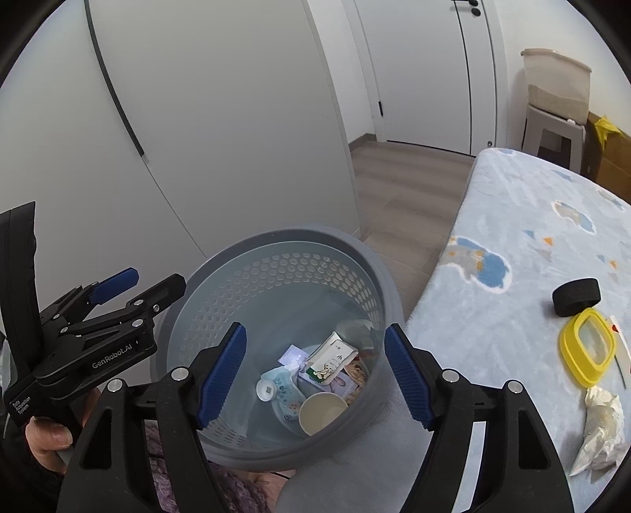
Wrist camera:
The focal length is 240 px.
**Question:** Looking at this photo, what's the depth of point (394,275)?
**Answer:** Close to 30.6 inches.

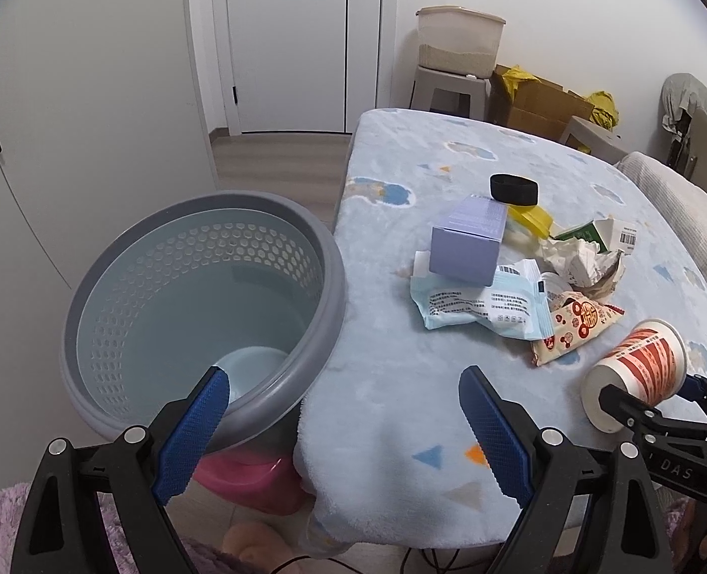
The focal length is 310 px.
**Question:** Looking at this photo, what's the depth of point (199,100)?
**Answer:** Close to 23.1 inches.

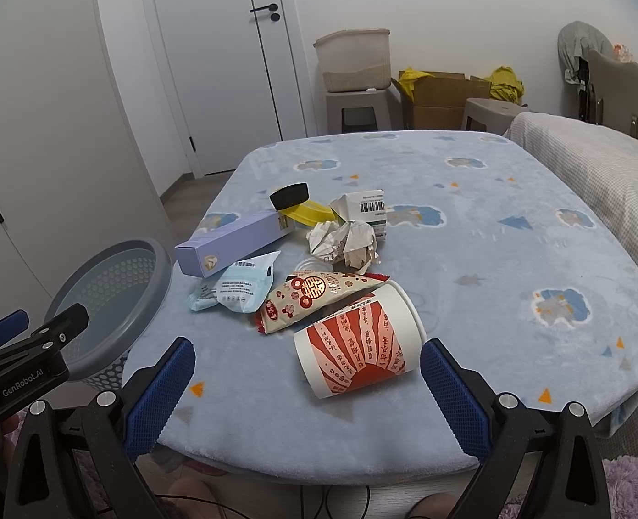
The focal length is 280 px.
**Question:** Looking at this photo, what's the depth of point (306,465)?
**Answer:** Close to 6.3 inches.

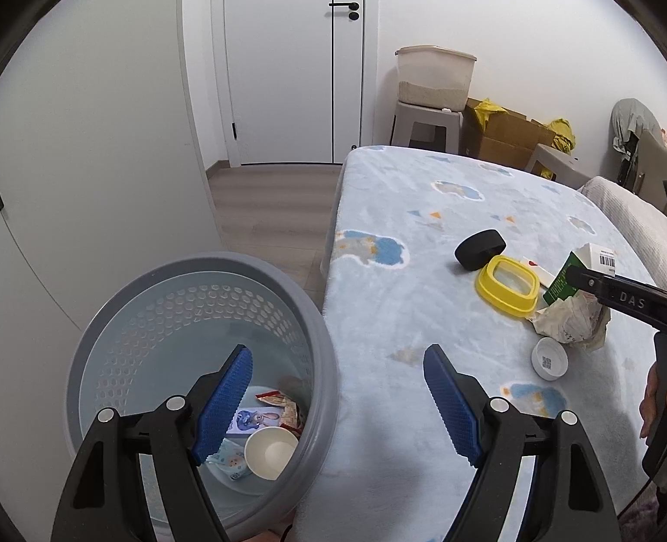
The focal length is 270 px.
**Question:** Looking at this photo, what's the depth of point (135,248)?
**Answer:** Close to 17.4 inches.

